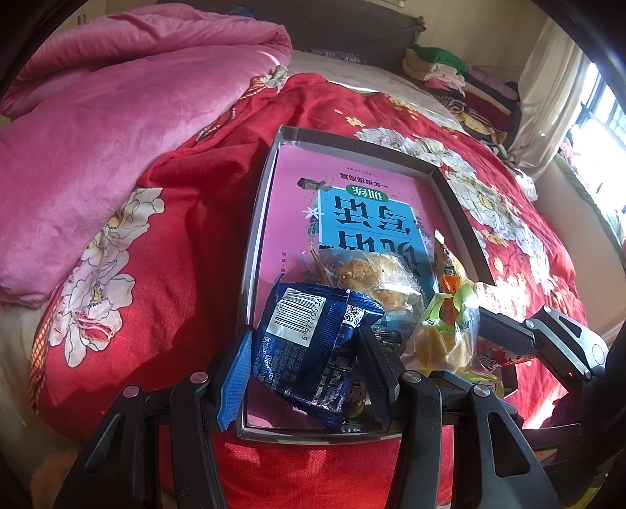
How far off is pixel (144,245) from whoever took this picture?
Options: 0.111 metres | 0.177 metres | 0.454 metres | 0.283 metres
0.177 metres
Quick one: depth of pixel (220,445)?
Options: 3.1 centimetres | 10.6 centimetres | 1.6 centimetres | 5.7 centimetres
10.6 centimetres
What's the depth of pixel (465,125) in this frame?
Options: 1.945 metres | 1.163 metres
1.163 metres
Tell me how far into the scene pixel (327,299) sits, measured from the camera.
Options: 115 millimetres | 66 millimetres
115 millimetres
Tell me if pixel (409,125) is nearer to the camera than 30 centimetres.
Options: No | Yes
No
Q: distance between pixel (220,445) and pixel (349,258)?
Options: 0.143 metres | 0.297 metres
0.143 metres
